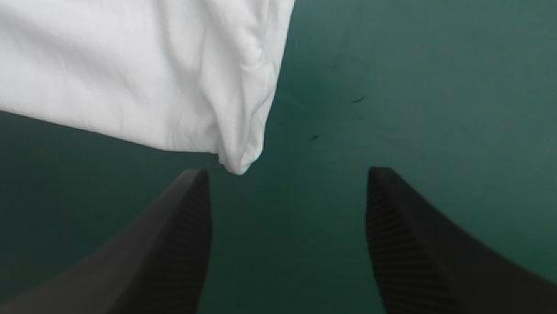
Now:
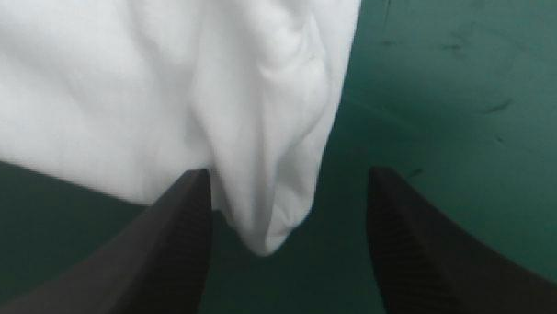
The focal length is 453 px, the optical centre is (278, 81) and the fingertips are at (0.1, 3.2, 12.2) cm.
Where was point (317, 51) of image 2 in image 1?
[269, 58]
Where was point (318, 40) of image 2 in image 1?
[269, 54]
